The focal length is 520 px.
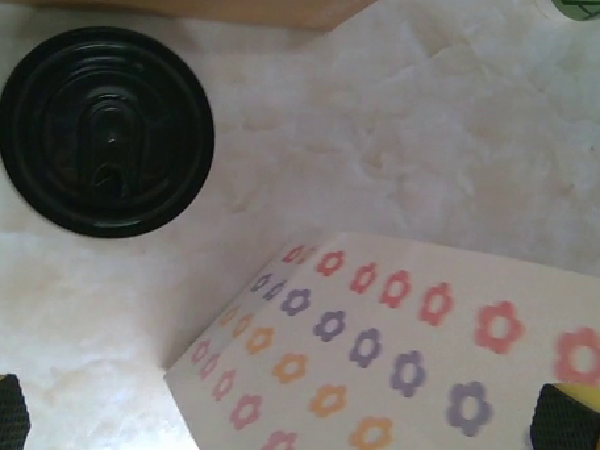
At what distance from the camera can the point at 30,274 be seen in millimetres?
243

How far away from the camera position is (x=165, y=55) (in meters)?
0.22

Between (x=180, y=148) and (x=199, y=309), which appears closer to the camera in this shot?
(x=180, y=148)

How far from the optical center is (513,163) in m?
0.35

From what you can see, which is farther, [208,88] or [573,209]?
[573,209]

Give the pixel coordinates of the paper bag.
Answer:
[390,383]

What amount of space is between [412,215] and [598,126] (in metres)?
0.16

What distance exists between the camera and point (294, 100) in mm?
285

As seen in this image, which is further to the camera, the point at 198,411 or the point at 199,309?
the point at 199,309

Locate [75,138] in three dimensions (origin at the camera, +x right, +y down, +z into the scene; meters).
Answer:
(-0.101, -0.039, 0.228)

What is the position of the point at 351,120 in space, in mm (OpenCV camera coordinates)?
(30, -60, 299)

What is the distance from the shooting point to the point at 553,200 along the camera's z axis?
362 mm

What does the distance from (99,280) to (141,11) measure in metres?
0.13

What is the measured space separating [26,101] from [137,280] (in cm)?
10.2

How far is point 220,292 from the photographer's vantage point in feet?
0.92

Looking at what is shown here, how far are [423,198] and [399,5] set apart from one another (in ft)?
0.38

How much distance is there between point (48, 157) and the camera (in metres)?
0.22

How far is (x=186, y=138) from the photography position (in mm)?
236
